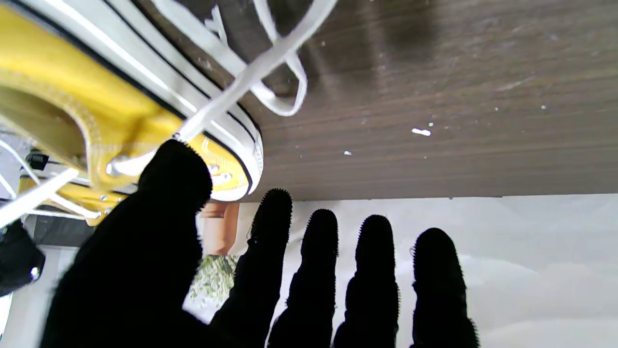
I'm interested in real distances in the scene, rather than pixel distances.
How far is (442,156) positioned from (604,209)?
233mm

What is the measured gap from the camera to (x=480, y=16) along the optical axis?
0.321ft

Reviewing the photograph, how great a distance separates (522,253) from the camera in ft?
1.034

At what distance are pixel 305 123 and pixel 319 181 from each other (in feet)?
0.510

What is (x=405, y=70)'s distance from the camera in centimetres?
13.1

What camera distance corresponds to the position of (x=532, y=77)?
127 mm

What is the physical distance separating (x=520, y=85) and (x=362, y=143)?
0.355ft

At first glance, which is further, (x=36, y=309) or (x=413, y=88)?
(x=36, y=309)

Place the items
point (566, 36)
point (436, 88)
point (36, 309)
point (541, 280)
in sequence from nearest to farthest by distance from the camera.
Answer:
point (566, 36) → point (436, 88) → point (541, 280) → point (36, 309)

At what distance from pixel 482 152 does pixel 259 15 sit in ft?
0.674

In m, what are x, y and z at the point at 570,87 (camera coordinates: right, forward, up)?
(0.138, 0.132, 0.051)

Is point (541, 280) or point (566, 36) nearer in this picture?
point (566, 36)

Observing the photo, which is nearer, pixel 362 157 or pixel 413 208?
pixel 362 157

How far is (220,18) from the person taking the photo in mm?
109

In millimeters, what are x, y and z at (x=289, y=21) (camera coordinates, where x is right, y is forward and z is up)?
(-4, 109, 69)

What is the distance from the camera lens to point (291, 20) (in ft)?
0.355

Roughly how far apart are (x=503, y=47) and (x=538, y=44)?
0.013m

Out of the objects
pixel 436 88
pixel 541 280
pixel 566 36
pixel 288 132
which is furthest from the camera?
pixel 541 280

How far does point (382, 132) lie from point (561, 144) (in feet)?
0.432

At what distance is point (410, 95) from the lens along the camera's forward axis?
0.152 m

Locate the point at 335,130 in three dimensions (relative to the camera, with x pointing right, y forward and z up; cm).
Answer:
(2.8, 20.4, 4.4)

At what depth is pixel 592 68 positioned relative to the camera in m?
0.117

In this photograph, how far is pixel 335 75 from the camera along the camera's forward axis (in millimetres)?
141
